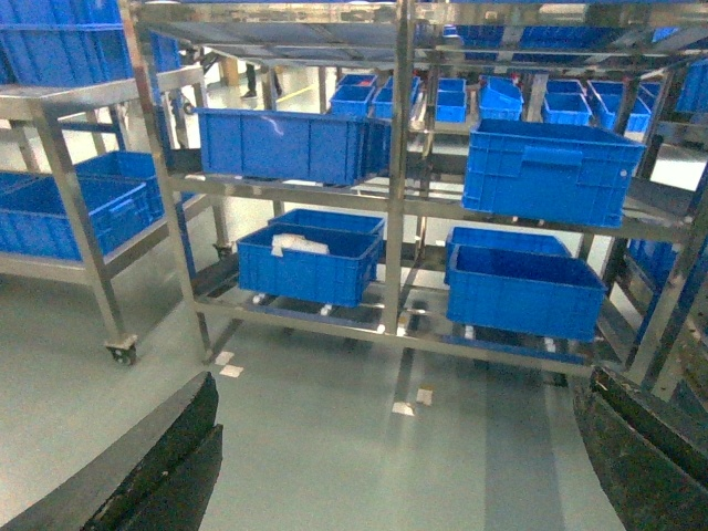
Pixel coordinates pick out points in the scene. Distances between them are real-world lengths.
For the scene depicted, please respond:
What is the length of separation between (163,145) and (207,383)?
1.253 meters

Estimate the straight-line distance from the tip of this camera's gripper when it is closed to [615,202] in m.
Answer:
0.926

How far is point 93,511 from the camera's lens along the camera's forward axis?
62 millimetres

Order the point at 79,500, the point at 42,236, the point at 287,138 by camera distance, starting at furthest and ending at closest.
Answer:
the point at 42,236 > the point at 287,138 > the point at 79,500

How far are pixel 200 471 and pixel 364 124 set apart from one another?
112.4cm

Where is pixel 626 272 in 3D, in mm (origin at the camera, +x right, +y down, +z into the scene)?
(982, -22, 1671)

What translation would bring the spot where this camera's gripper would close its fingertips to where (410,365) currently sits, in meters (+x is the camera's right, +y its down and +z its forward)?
(0.154, 0.283, 1.469)

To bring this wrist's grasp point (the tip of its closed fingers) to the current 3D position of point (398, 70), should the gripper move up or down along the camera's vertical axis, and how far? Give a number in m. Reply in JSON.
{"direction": "up", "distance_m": 0.457}

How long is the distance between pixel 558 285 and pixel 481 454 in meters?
0.516

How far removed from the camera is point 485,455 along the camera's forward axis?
49.27 inches

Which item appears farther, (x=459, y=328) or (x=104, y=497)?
(x=459, y=328)

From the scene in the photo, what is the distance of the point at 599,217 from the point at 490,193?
0.216 metres

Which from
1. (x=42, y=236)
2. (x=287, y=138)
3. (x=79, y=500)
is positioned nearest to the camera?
(x=79, y=500)

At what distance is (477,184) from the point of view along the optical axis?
36.43 inches

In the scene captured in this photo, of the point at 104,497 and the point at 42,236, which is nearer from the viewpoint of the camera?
the point at 104,497

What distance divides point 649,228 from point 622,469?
3.491 feet

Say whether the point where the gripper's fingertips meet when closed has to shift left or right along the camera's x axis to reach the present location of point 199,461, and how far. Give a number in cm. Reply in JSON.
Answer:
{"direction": "left", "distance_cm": 4.2}

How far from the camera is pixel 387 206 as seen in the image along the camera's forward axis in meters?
1.092

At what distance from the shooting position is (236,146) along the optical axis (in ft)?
3.904

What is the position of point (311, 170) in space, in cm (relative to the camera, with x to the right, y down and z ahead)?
(-13.8, -28.0, 116.5)

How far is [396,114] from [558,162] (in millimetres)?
349

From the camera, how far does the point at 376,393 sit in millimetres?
1455

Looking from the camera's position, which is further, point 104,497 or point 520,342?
point 520,342

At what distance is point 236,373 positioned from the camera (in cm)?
152.4

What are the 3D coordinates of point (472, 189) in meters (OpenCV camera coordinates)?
(0.227, -0.187, 0.940)

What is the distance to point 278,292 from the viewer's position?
145.4 centimetres

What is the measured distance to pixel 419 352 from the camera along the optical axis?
1627 millimetres
